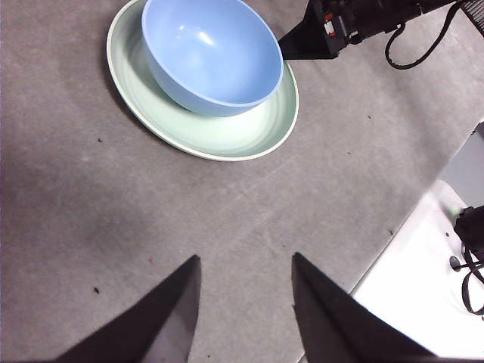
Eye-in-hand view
* **measured fingertip distance to the plate located at (228, 132):** 24.9 centimetres
* **the bowl located at (212, 55) in-plane fingertip correction:** left by 4.0 centimetres and up by 6.9 centimetres
* **the bowl located at (212, 55) ahead of fingertips along the tool axis:** 30.4 centimetres
